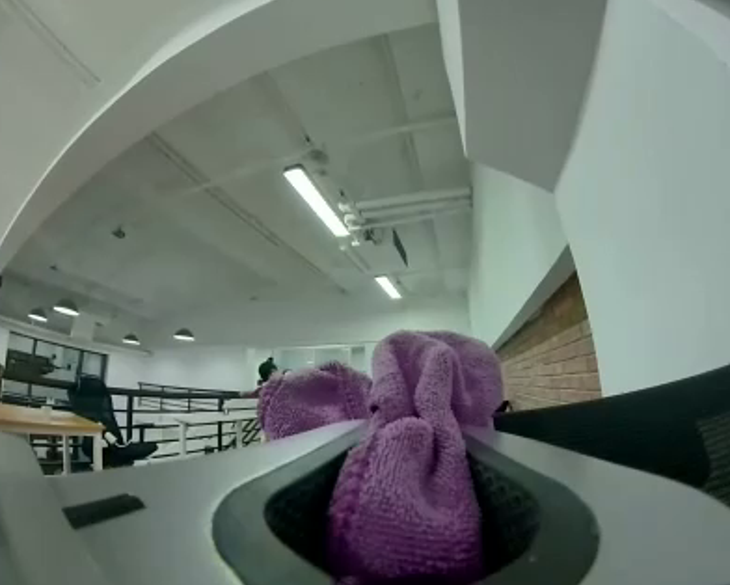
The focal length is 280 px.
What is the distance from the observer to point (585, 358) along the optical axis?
2.514 feet

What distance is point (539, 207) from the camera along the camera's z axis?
74.6cm

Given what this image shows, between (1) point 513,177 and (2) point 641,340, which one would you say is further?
(1) point 513,177

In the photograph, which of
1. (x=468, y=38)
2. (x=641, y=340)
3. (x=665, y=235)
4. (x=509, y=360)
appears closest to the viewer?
(x=665, y=235)

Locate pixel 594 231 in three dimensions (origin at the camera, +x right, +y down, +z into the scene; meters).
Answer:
(0.353, -0.096, 0.341)

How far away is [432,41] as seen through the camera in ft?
4.73

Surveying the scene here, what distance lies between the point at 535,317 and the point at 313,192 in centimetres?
218.8

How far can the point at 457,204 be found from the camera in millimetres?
2578

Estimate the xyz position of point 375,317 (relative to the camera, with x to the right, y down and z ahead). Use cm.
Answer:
(18.0, 46.1, 514.3)

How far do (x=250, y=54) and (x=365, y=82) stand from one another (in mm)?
1342

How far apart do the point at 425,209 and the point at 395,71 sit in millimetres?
1327

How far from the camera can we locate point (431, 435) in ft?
0.28

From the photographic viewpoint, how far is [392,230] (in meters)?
3.36

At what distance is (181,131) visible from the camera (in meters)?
2.29

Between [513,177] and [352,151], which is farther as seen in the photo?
[352,151]

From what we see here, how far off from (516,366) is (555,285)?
4.277 feet

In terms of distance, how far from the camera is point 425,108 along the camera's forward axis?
6.419 ft

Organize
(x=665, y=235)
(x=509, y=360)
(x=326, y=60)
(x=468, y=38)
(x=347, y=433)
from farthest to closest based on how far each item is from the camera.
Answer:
(x=509, y=360) > (x=326, y=60) > (x=468, y=38) > (x=665, y=235) > (x=347, y=433)

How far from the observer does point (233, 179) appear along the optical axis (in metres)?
2.92

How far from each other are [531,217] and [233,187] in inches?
123.99

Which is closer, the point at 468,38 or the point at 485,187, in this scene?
the point at 468,38

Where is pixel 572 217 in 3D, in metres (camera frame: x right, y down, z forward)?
(0.372, -0.140, 0.414)

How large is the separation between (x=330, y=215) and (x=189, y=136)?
1.62 meters
